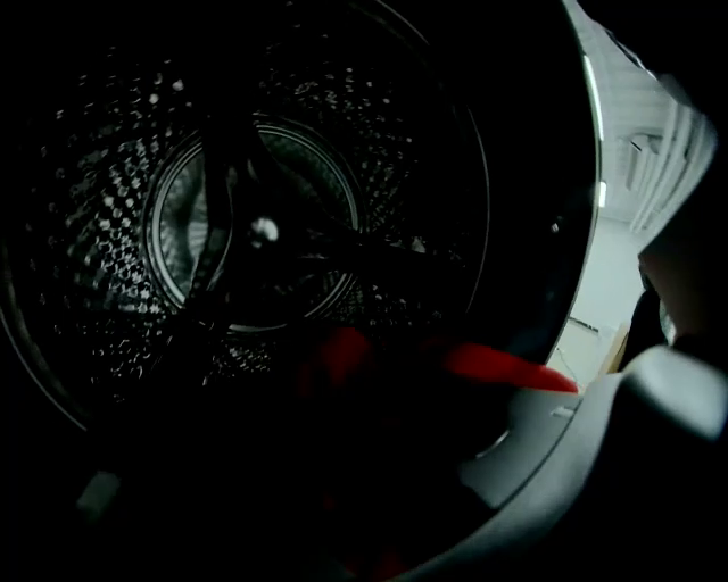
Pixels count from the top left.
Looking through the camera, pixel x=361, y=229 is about 18.4 in away.
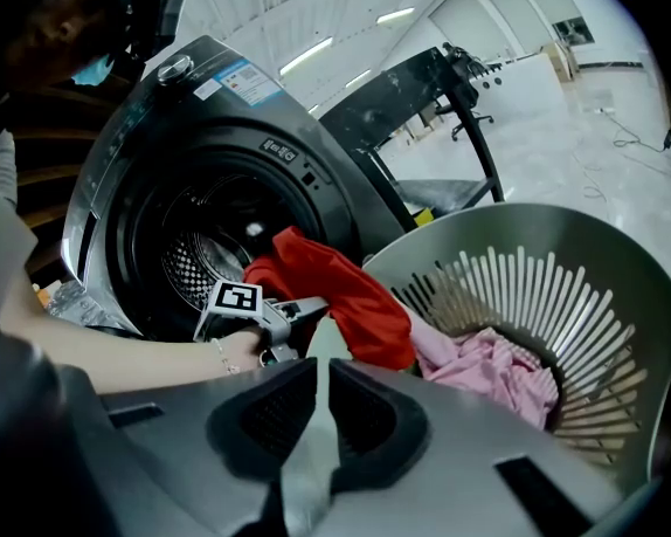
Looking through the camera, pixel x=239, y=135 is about 8.4 in away.
